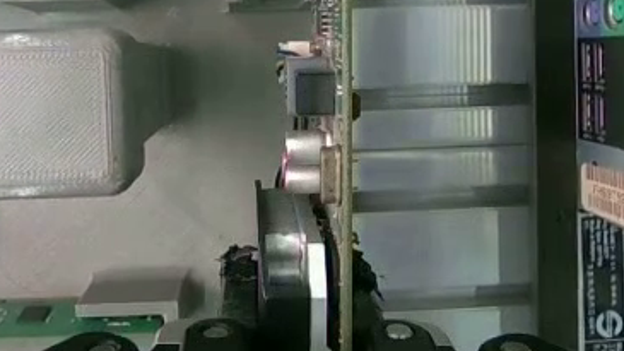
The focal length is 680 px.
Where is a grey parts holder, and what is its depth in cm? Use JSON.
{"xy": [65, 103], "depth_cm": 11.4}
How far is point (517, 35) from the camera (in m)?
0.26
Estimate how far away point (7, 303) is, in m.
0.25
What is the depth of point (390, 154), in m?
0.27
